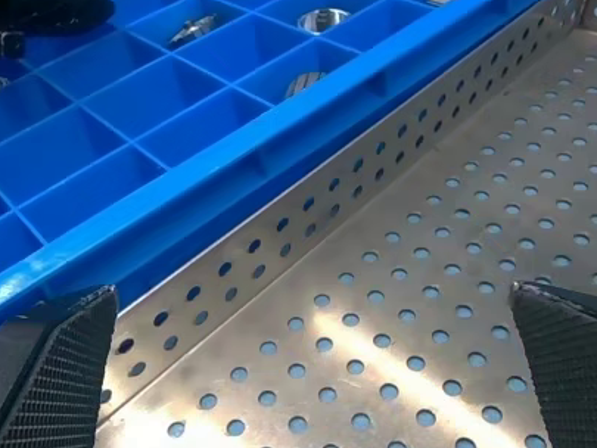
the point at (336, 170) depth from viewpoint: 9.8 inches
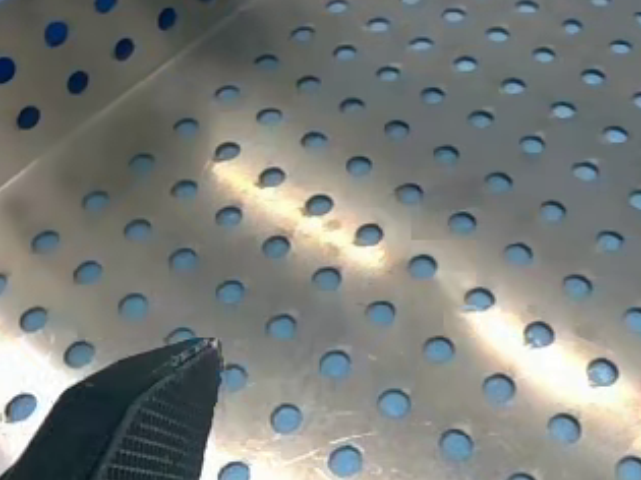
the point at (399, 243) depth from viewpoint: 7.6 inches
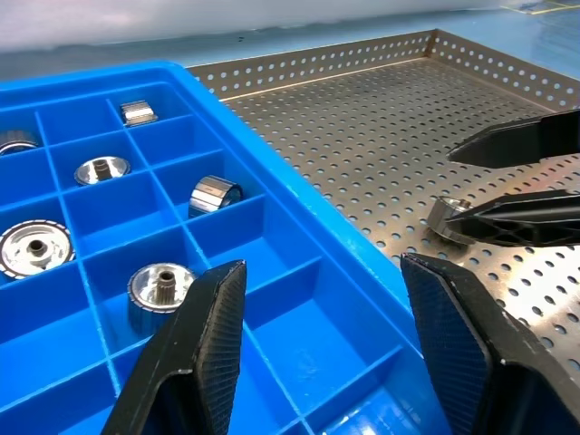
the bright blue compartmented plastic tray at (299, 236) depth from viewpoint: 7.8 inches
